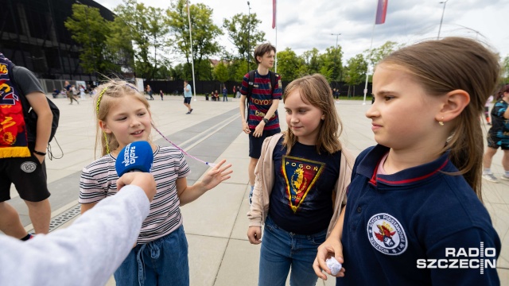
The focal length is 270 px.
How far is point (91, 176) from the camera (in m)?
0.89
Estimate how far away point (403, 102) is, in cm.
61.1
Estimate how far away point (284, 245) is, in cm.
102.7
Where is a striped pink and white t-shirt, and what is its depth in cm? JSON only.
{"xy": [162, 199], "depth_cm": 97.0}
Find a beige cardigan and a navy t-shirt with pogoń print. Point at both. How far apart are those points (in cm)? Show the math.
Beige cardigan: pixel (269, 181), depth ≈ 107.3 cm
Navy t-shirt with pogoń print: pixel (303, 188), depth ≈ 100.9 cm
Difference across the image ≈ 12.4 cm
Depth difference = 107.3 - 100.9 = 6.4 cm
Total distance = √(difference across the image² + depth difference²) = √(12.4² + 6.4²) = 14.0 cm
